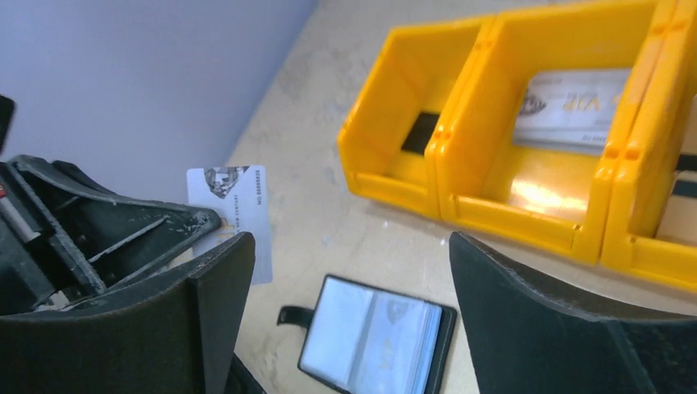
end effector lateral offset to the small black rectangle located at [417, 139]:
7.1 centimetres right
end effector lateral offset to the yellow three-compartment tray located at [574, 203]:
17.4 centimetres right
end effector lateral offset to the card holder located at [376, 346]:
2.0 centimetres right
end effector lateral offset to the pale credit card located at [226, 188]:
8.9 centimetres left
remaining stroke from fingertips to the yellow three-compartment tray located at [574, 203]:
9.1 centimetres
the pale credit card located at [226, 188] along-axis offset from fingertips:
8.3 centimetres
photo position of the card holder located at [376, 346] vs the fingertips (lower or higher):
lower
